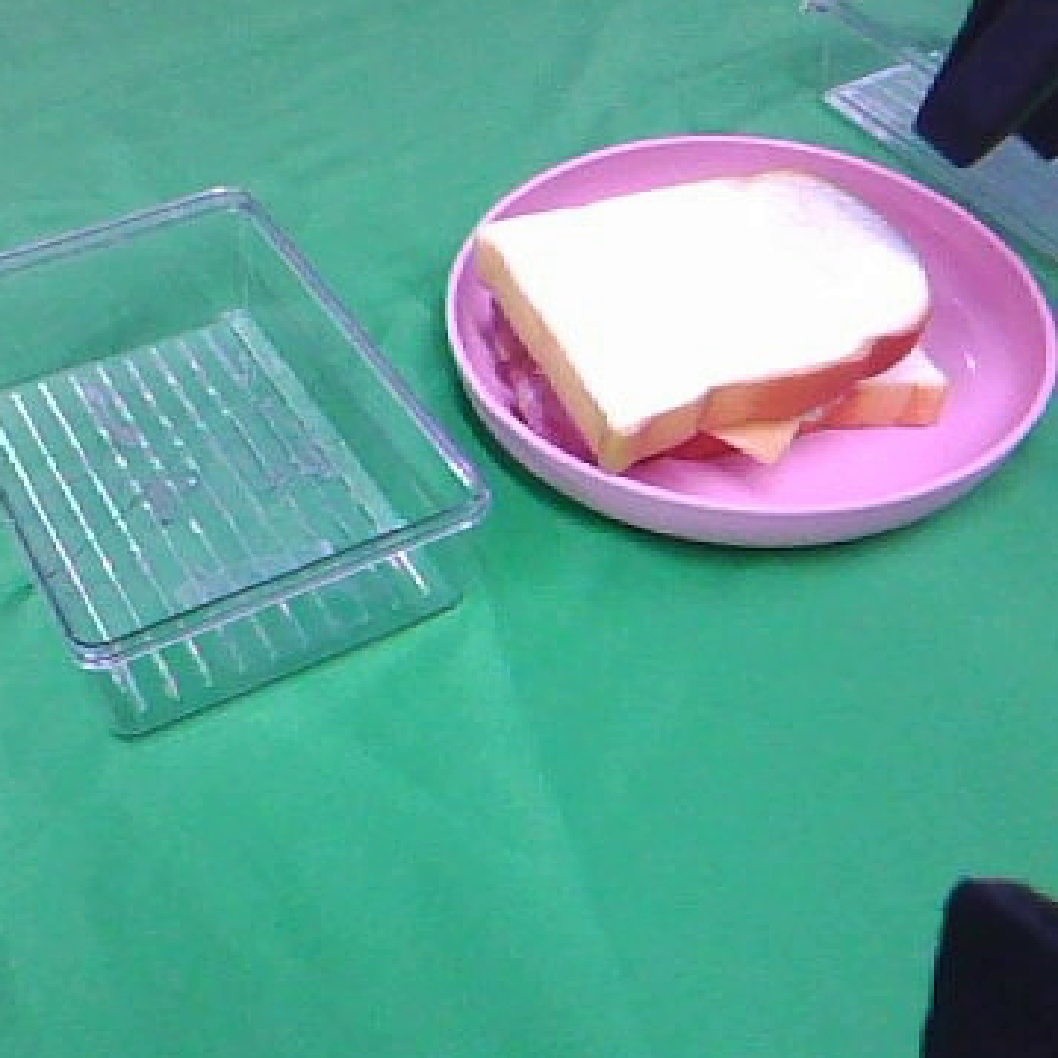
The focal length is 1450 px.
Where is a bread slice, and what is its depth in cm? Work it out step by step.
Position in the image: (679, 307)
Edges: (531, 353), (905, 243)
Apparent span = sqrt((905 - 531)^2 + (353 - 243)^2) = 390 px
Real span: about 14.1 cm
Depth = focal length * real span / apparent span = 1450 * 14.1 / 390 = 52.4 cm
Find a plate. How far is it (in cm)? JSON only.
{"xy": [844, 484], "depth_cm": 49.5}
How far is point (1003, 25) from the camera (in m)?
0.434
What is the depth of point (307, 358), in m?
0.533
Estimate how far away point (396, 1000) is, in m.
0.383
